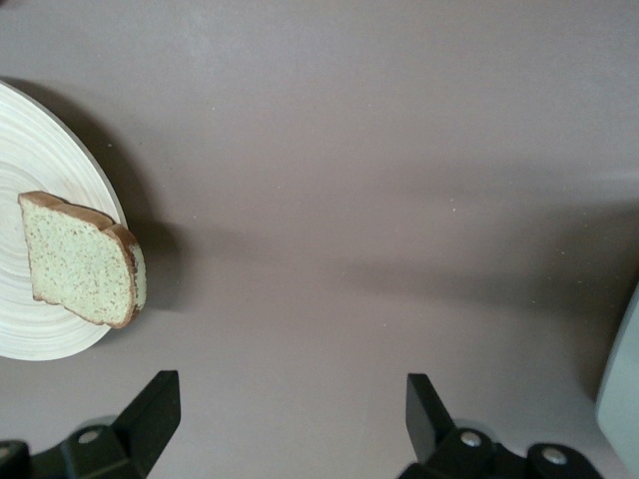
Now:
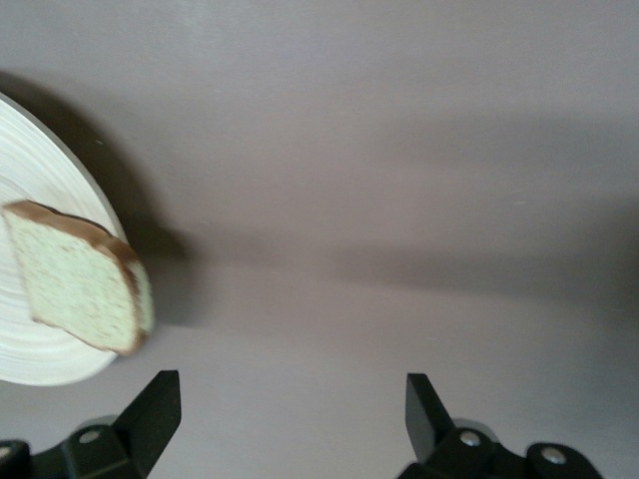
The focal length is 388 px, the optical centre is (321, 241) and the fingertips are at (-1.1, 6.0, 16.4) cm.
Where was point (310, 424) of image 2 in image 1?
[279, 405]
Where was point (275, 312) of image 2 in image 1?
[254, 301]
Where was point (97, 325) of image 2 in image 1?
[95, 301]
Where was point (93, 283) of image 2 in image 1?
[96, 262]
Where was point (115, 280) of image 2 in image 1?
[116, 259]
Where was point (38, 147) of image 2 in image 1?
[59, 145]
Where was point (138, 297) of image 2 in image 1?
[135, 275]
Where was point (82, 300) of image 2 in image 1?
[84, 278]
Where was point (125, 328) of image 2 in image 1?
[121, 303]
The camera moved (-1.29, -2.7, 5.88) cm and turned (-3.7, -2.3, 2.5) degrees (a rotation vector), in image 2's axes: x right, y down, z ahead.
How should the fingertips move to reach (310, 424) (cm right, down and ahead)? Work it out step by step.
In image 1: (279, 405)
Lens distortion: small
Corrected for the turn = (279, 405) rotated by (3.7, 2.3, -2.5) degrees = (302, 377)
Parallax in y = 377 - 424 = -47 px
Pixels from centre = 377 - 241 = 136 px
Depth = (focal length * move down - pixels from centre * move ahead) / parallax = (388 * (-2.7) - 136 * 5.88) / (-47) = (-1047.6 - 799.68) / (-47) = -1847.28 / (-47) = 39.3 cm
Right of the camera ~ -1.2 cm
Down from the camera ~ 18.8 cm
From the fingertips = (right, down, depth) - fingertips = (-1.2, 18.8, 39.3) - (-1.1, 6.0, 16.4) = (-0.1, 12.8, 22.9) cm
Would the fingertips close on that exact spot? no
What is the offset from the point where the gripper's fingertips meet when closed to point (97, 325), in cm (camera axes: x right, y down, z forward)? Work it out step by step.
In image 1: (95, 301)
Lens distortion: small
Corrected for the turn = (95, 301) rotated by (3.7, 2.3, -2.5) degrees = (119, 284)
Parallax in y = 284 - 325 = -41 px
Pixels from centre = 284 - 241 = 43 px
Depth = (focal length * move down - pixels from centre * move ahead) / parallax = (388 * (-2.7) - 43 * 5.88) / (-41) = (-1047.6 - 252.84) / (-41) = -1300.44 / (-41) = 31.7 cm
Right of the camera ~ -18.6 cm
Down from the camera ~ 7.0 cm
From the fingertips = (right, down, depth) - fingertips = (-18.6, 7.0, 31.7) - (-1.1, 6.0, 16.4) = (-17.5, 1.0, 15.3) cm
Would the fingertips close on that exact spot? no
